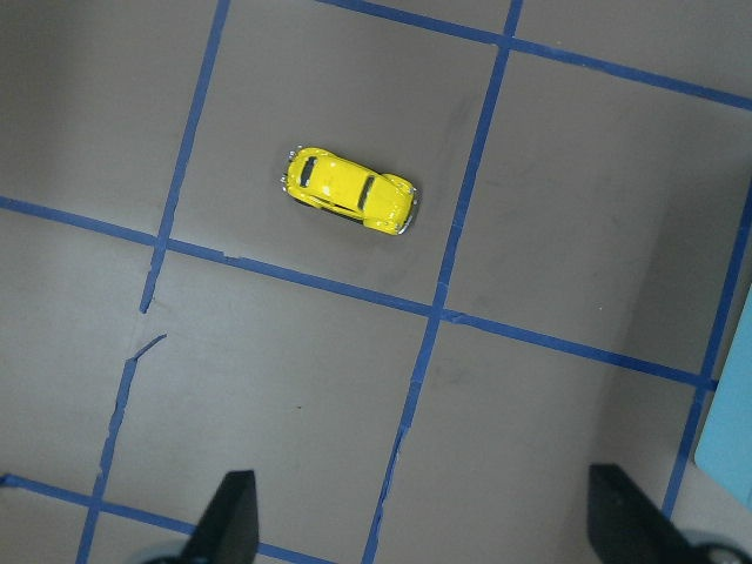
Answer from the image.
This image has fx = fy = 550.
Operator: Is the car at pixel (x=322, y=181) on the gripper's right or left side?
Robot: left
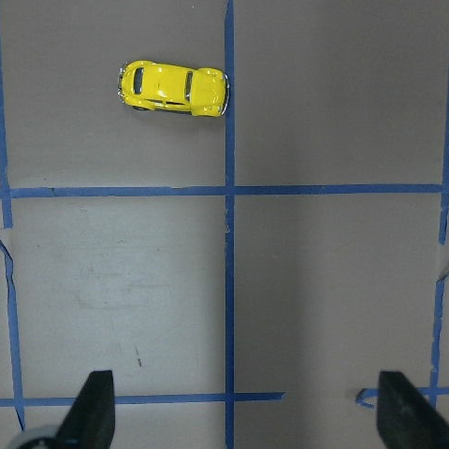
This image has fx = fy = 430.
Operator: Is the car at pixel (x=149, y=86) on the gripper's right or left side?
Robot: left
